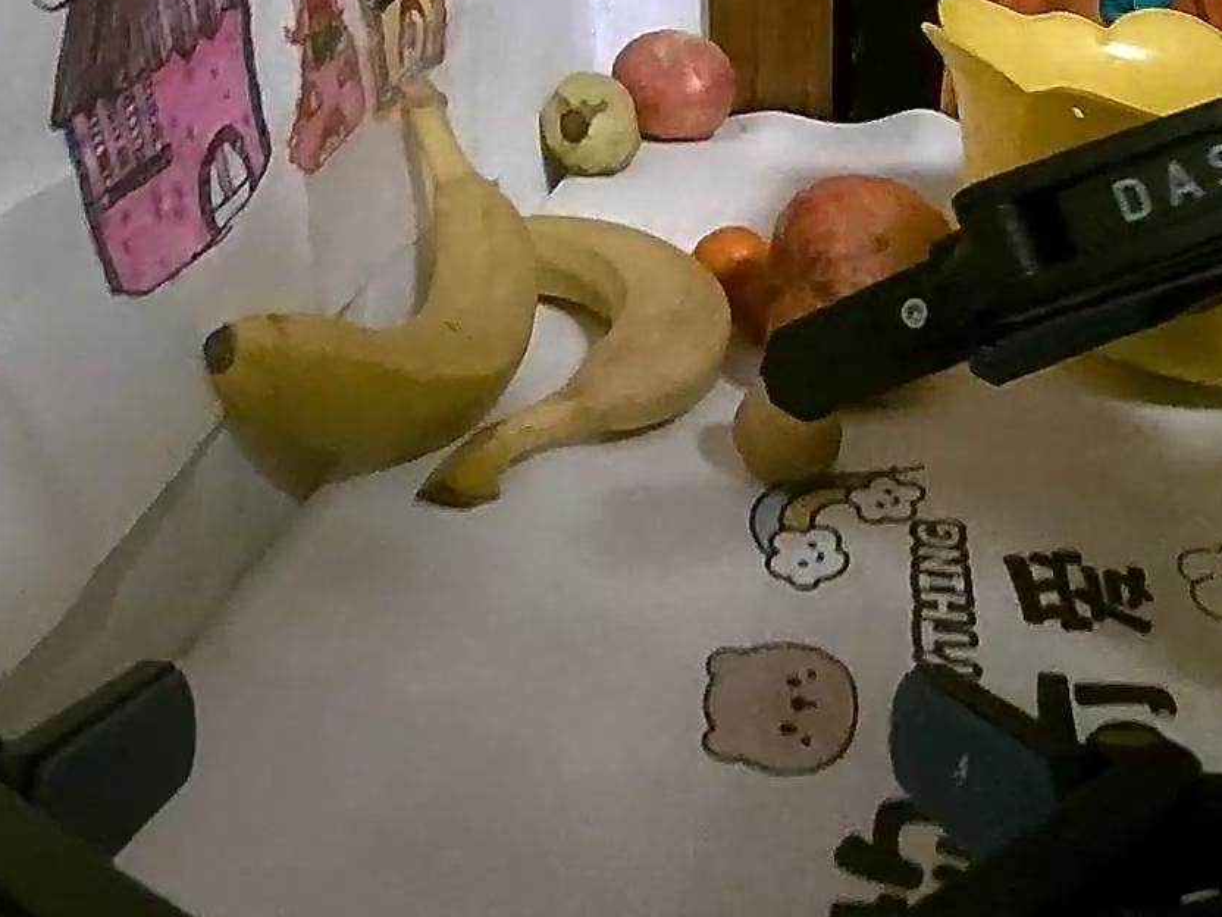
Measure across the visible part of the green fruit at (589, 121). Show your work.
Physical span ≈ 5.3 cm
Opposite edges: (587, 72), (593, 177)
Span in pixels = √((593 - 587)² + (177 - 72)²) = 105 px
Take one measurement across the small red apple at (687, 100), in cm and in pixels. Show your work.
Physical span ≈ 6.6 cm
Opposite edges: (654, 32), (706, 139)
Span in pixels = √((706 - 654)² + (139 - 32)²) = 119 px
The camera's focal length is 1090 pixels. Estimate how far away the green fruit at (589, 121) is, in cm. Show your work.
Depth = focal length × physical span / span in pixels = 1090 × 5.3 / 105 = 55.0 cm
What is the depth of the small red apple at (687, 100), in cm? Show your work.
Depth = focal length × physical span / span in pixels = 1090 × 6.6 / 119 = 60.5 cm
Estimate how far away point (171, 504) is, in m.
0.228
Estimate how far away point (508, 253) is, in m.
0.336
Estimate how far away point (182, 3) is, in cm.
21.9
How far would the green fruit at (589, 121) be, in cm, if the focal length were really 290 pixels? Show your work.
Depth = focal length × physical span / span in pixels = 290 × 5.3 / 105 = 14.6 cm
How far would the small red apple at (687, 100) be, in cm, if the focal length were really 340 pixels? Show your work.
Depth = focal length × physical span / span in pixels = 340 × 6.6 / 119 = 18.9 cm
